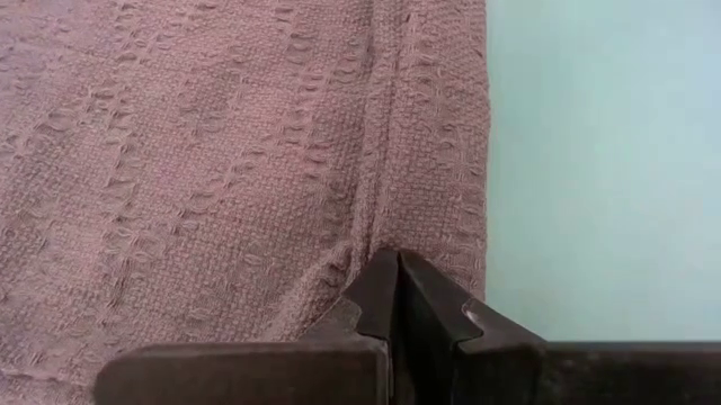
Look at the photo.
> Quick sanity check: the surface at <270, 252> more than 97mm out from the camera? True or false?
true
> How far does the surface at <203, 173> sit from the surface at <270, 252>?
42mm
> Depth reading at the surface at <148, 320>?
126mm
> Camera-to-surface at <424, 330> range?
77mm
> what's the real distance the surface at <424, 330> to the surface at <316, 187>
73mm
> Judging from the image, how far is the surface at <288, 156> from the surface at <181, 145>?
45mm
